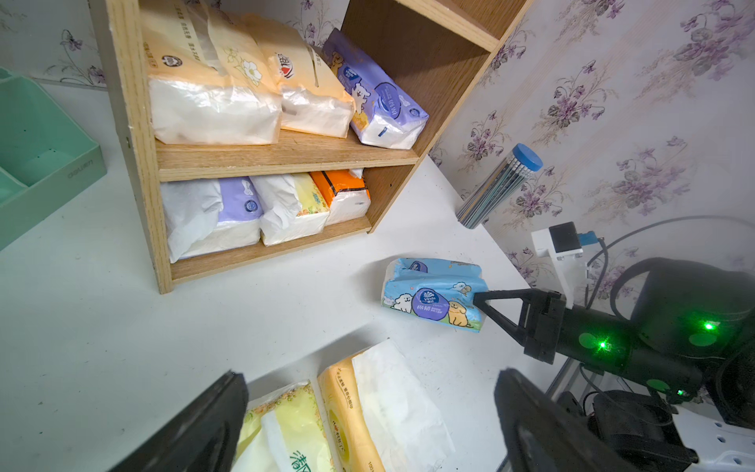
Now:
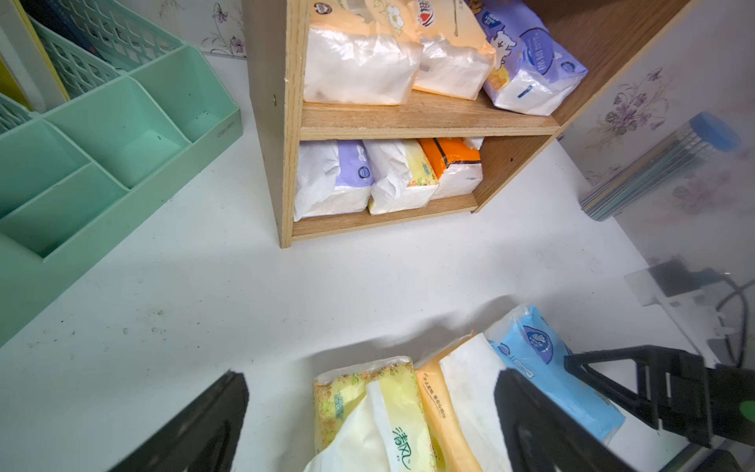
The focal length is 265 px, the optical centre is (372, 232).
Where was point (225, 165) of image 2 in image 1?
[81, 208]
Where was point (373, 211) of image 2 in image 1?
[267, 242]
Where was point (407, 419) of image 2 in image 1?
[306, 439]
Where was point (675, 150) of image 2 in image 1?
[507, 171]
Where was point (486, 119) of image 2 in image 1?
[355, 154]
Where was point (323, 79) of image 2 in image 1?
[182, 123]
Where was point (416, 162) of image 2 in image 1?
[306, 192]
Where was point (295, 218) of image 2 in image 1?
[172, 260]
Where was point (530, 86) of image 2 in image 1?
[385, 128]
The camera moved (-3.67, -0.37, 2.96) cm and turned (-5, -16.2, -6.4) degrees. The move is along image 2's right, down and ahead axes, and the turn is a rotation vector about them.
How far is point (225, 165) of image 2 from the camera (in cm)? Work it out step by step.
In image 1: (81, 208)
Lens distortion: small
Corrected for the turn = (81, 208) rotated by (5, 16.2, 6.4) degrees = (211, 170)
Parallax in x = 211 − 225 = -14 px
Pixels from centre = 211 − 372 = -161 px
Depth = (focal length × move right − pixels from centre × move ahead) / parallax = (265 × (-3.67) − (-161) × 2.96) / (-14) = (-972.55 − (-476.56)) / (-14) = -495.99 / (-14) = 35.4 cm
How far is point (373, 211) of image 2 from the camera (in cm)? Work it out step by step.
In image 1: (267, 242)
Lens distortion: small
Corrected for the turn = (267, 242) rotated by (5, 16.2, 6.4) degrees = (347, 212)
Parallax in x = 347 − 373 = -26 px
Pixels from centre = 347 − 372 = -25 px
Depth = (focal length × move right − pixels from centre × move ahead) / parallax = (265 × (-3.67) − (-25) × 2.96) / (-26) = (-972.55 − (-74)) / (-26) = -898.55 / (-26) = 34.6 cm
